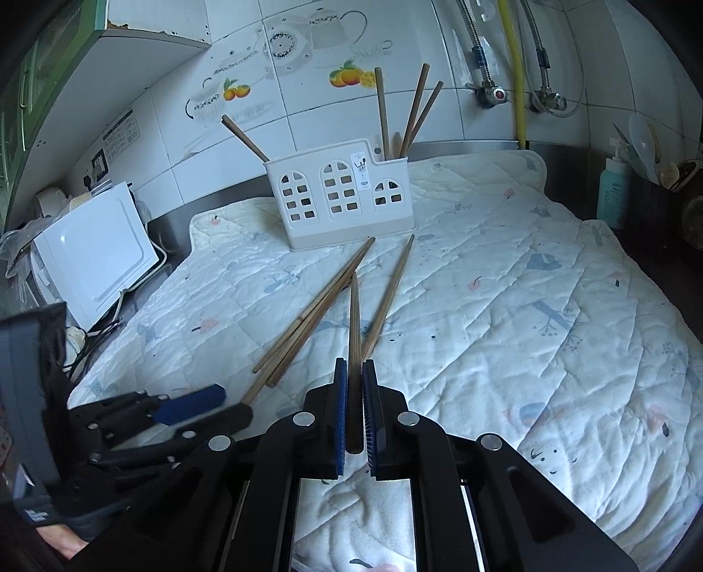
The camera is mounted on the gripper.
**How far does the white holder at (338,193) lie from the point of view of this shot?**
around 34 centimeters

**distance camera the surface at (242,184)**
around 50 centimeters

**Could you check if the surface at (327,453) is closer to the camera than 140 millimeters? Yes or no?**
yes

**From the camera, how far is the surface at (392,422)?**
around 8 centimeters

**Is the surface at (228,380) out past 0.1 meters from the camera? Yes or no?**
yes

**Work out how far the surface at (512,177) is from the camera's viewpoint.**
around 41 centimeters

